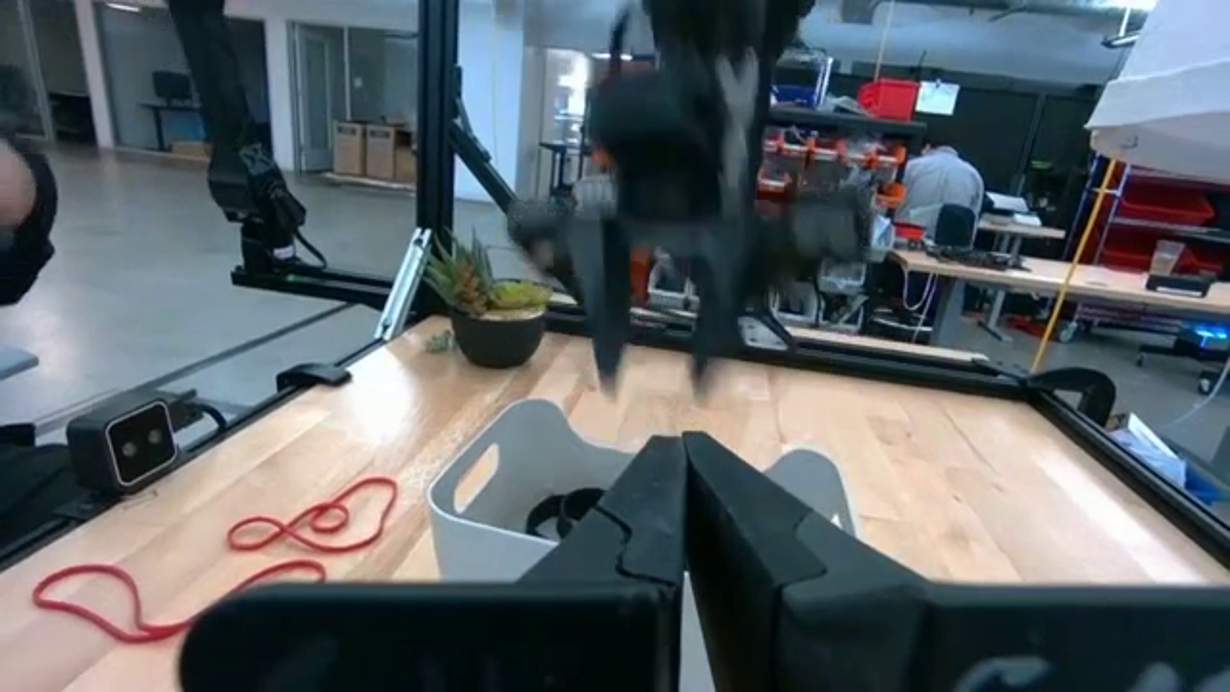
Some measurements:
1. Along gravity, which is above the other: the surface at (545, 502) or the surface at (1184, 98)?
the surface at (1184, 98)
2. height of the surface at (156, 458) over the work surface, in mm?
17 mm
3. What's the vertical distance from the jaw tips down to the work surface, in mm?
197 mm
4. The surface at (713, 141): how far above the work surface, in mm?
245 mm
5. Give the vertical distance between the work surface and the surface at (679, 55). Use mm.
278 mm
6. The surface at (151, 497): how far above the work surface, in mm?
0 mm
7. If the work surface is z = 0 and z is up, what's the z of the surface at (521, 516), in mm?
18 mm
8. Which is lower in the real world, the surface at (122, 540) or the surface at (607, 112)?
the surface at (122, 540)
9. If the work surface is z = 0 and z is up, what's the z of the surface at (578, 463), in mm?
45 mm
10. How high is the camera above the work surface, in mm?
252 mm
